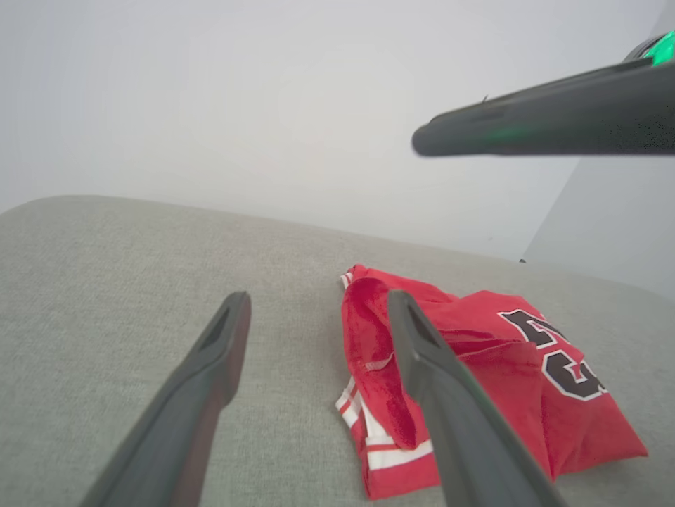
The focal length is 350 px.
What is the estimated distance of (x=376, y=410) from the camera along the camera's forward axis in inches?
8.85

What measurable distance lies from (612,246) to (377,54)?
0.739m

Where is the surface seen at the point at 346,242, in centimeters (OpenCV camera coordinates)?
(1.1, -1.3, 45.3)

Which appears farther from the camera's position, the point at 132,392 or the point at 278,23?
the point at 278,23

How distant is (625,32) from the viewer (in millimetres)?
599

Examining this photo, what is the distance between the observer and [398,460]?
213 millimetres

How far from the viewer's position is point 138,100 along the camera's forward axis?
603mm

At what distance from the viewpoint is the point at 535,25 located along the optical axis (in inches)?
22.84

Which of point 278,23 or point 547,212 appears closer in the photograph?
point 278,23

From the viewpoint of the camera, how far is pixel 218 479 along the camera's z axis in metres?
0.191

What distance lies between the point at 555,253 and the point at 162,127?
3.022 feet

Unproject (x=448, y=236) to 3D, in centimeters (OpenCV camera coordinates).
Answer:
(25.2, -3.7, 80.3)

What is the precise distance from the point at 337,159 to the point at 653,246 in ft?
2.651

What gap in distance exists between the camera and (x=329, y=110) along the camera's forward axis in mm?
635

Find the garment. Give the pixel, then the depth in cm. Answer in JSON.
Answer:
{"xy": [506, 366], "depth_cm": 25.0}

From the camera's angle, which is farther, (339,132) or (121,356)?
(339,132)

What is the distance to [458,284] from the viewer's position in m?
0.419

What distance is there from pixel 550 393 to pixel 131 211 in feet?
1.552
